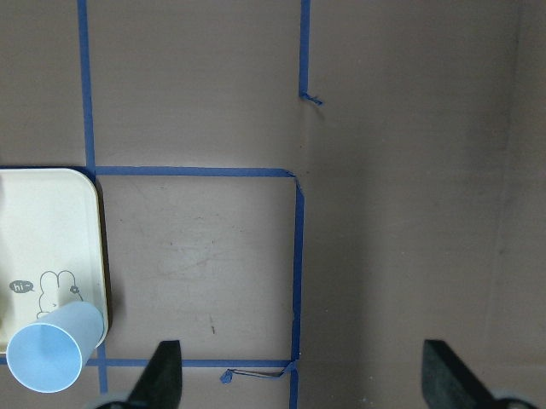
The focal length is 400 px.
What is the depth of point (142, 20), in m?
0.427
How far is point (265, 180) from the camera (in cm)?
45.7
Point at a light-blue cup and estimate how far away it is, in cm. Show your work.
Pixel: (48, 353)
Endpoints: (41, 317), (76, 378)
Size in the image = sqrt((76 - 41)^2 + (378 - 317)^2) = 70 px
Physical size: about 7.4 cm
Depth = focal length * physical size / size in the image = 400 * 7.4 / 70 = 42.3 cm
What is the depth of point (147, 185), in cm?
45.6
